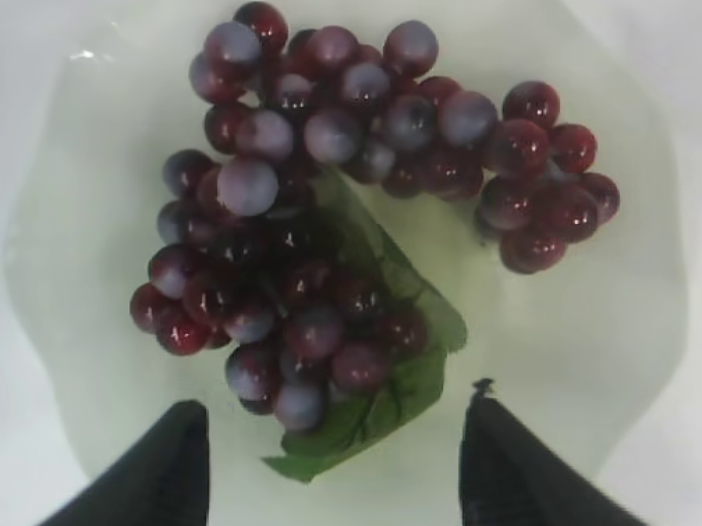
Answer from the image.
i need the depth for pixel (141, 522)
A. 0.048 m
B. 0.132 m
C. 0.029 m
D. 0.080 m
D
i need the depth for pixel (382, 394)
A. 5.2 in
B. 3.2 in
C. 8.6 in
C
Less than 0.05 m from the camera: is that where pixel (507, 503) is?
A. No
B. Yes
A
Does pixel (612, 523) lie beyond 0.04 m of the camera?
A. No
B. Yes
B
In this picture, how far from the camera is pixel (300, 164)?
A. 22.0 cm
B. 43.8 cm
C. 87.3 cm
A
